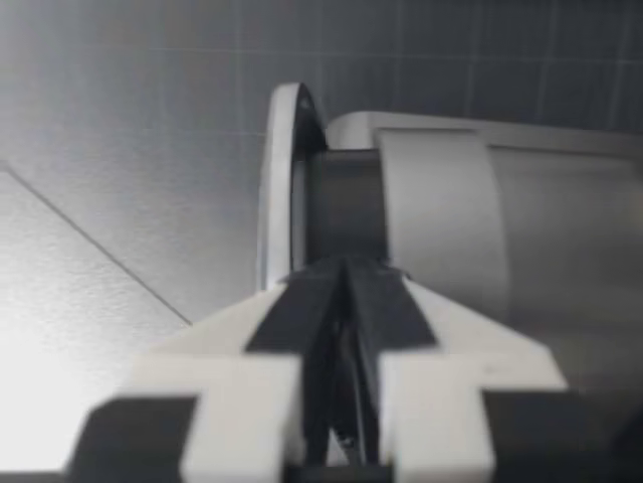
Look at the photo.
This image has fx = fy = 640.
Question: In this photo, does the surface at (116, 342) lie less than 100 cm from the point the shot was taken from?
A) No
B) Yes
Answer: B

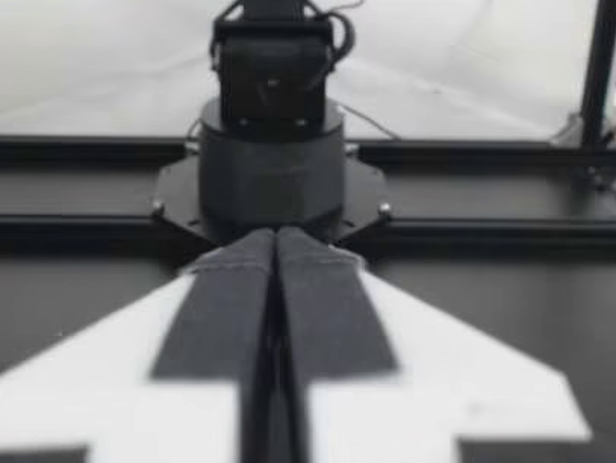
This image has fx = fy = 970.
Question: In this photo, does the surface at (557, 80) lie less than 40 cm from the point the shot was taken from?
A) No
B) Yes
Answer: A

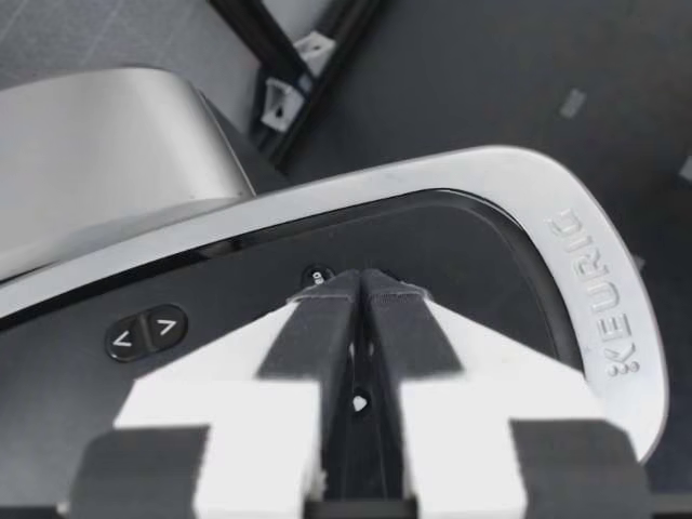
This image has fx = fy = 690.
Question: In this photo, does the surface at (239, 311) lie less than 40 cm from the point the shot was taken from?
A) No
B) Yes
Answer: B

